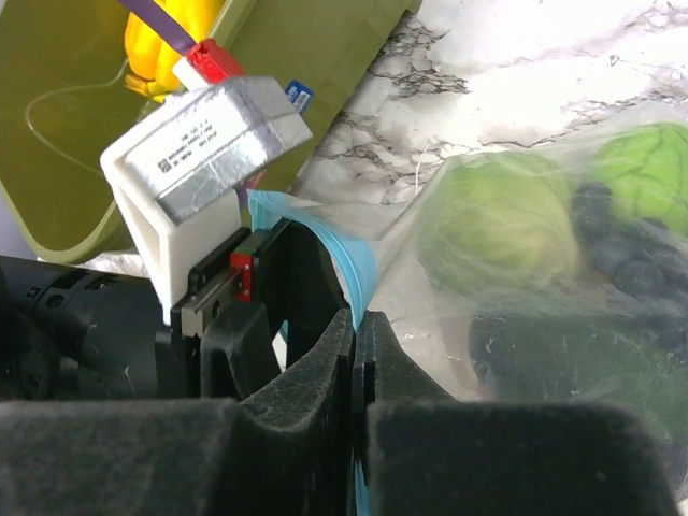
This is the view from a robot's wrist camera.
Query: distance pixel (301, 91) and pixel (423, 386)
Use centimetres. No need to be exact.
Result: 31
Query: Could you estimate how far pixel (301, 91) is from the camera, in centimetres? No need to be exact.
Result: 35
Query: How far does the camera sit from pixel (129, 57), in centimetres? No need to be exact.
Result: 47
